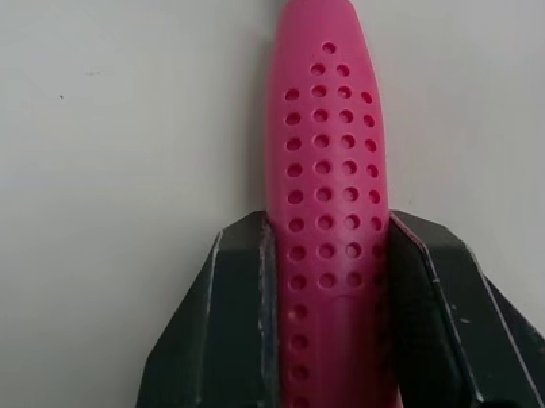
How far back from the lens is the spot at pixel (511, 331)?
Approximately 6.0cm.
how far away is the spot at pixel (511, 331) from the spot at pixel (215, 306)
The distance is about 3.5cm.
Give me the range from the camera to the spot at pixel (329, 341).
Approximately 7.9cm.
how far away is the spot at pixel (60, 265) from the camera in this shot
Roughly 9.3cm from the viewpoint.
